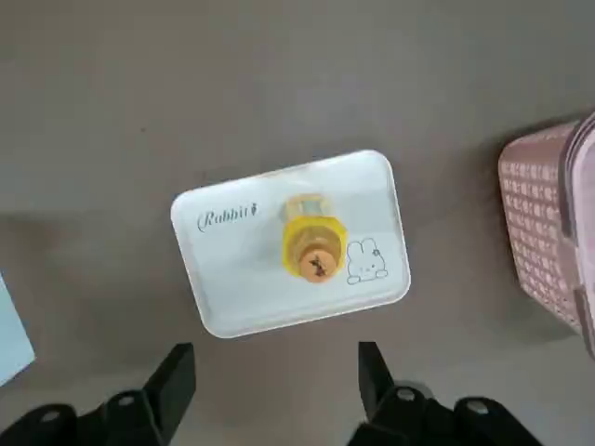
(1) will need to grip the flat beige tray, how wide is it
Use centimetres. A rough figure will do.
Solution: 31 cm
